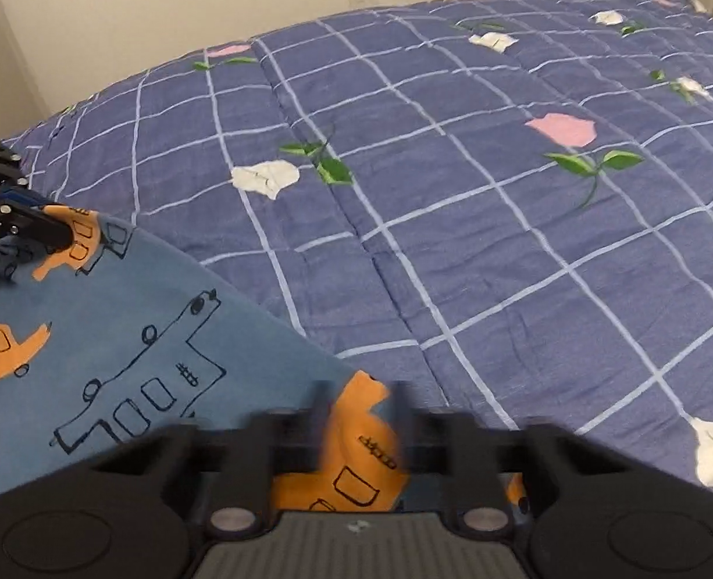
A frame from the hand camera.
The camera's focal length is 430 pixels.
Estimate depth: point column 526, row 408. I need it in centimeters.
Answer: approximately 15.7cm
I need to know: is point column 18, row 213 over 30cm from the camera? Answer yes or no.
Answer: no
How much farther than point column 681, row 517 is point column 359, row 273 from the camera? I need it in centimeters.
Answer: approximately 15.5cm
Can you tell me whether point column 634, row 40 or point column 146, row 395 is closer to the camera?
Answer: point column 146, row 395
Is it more than 7.7cm from the camera to point column 396, row 316? Answer yes or no.
Answer: yes
What's the spatial distance between point column 146, row 395 and point column 396, row 316? I need it in centimeters.
Answer: approximately 11.4cm
In the actual world, point column 681, row 517 is how far from point column 18, row 213? I need it in centimeters.
Answer: approximately 29.8cm
